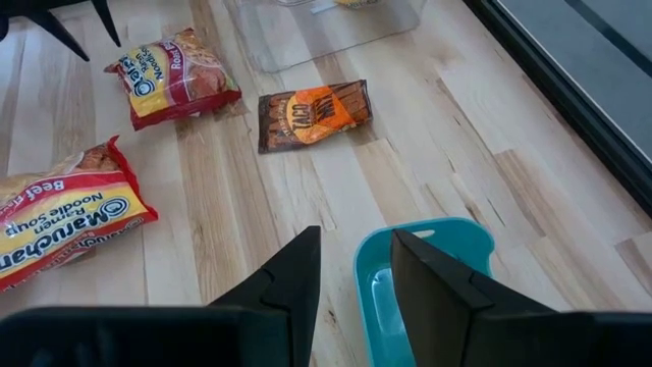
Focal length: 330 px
the teal container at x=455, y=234 axial distance ahead of gripper:
130 millimeters
the brown taco packet at x=304, y=115 left/right from fingers:
Left 35 millimeters
L/R offset from the gripper to the teal container:
Right 89 millimeters
axial distance tip to the brown taco packet at x=304, y=115:
268 millimeters
